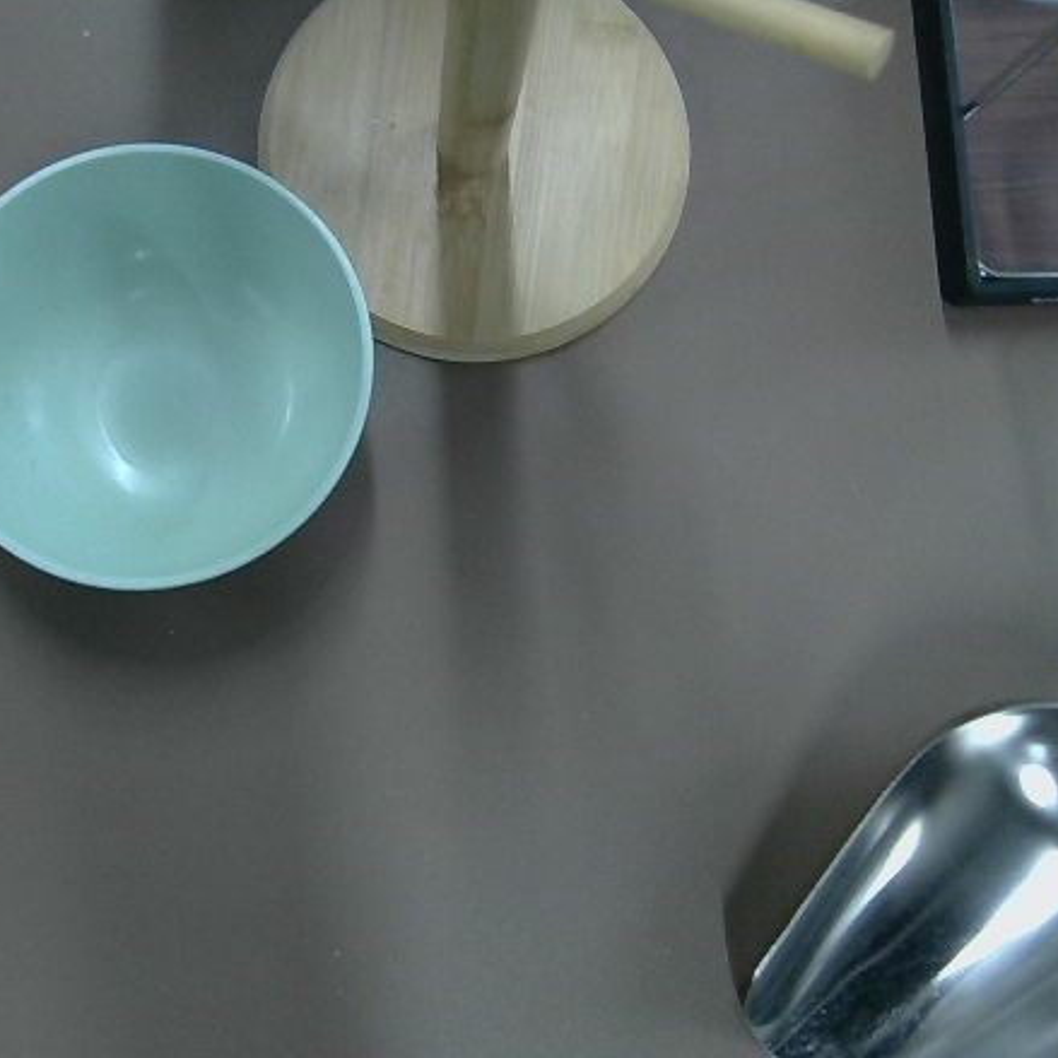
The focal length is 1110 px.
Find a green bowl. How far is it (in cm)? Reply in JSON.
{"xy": [148, 353], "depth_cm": 37.7}
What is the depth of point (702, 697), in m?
0.369
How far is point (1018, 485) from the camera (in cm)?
37.9
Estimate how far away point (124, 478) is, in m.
0.369
